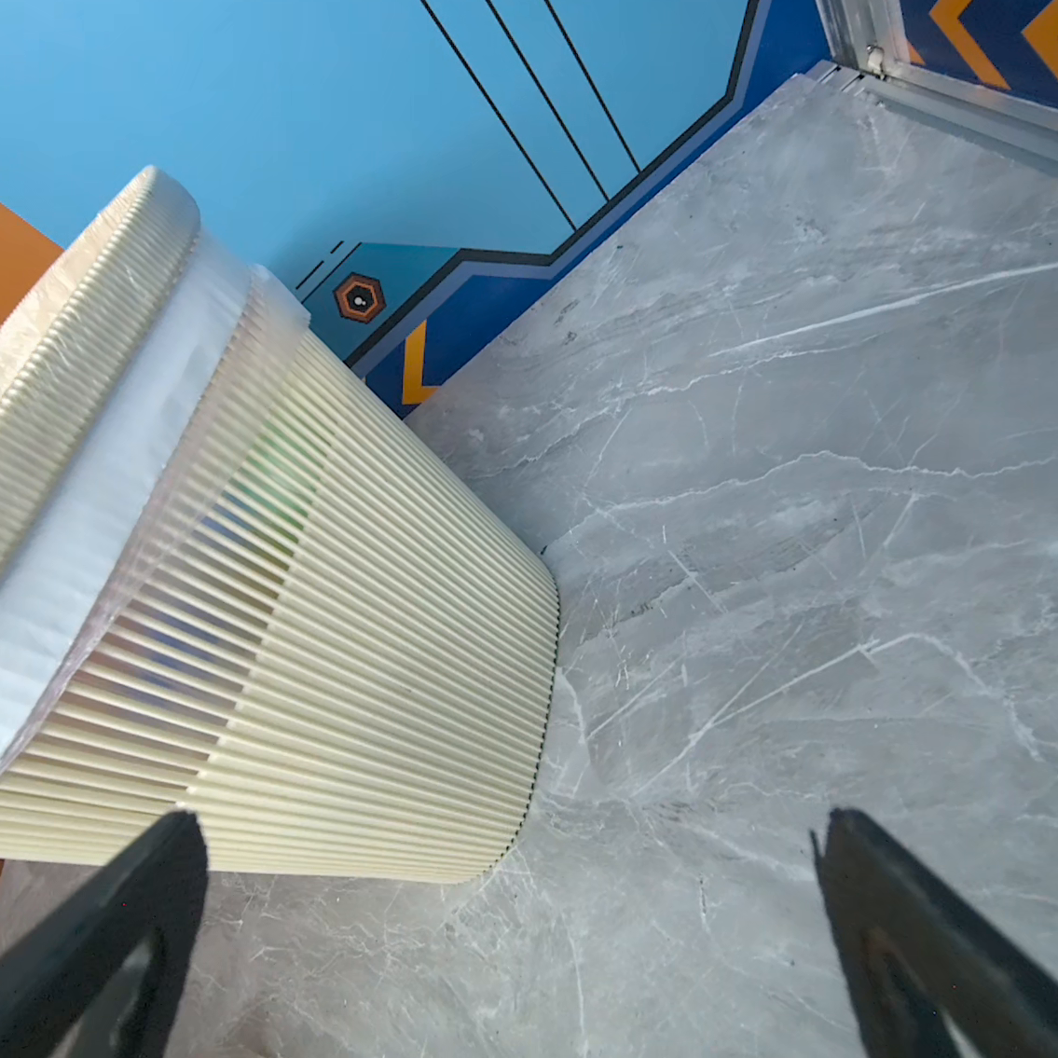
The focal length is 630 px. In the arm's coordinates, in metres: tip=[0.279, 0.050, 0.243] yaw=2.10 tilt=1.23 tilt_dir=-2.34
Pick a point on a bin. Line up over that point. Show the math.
Bin: pixel (205, 604)
Where the gripper would land: (867, 940)
Offset right in the image ~ -0.131 m
Offset up in the image ~ 0.083 m
Image right, in the arm's axes = (cos(yaw), sin(yaw)) = (cos(2.10), sin(2.10)) = (-0.505, 0.863)
Image up, in the arm's axes = (-sin(yaw), cos(yaw)) = (-0.863, -0.505)
Move = offset right * image right + offset up * image up = -0.131 * (-0.505, 0.863) + 0.083 * (-0.863, -0.505) = (-0.005, -0.155) m
Target = tip + move = (0.279, 0.050) + (-0.005, -0.155) = (0.274, -0.105) m
Distance to move = sqrt((-0.005)**2 + (-0.155)**2) = 0.155 m
Lined up before moving (within 0.02 m)? 0.155 >= 0.02, so no
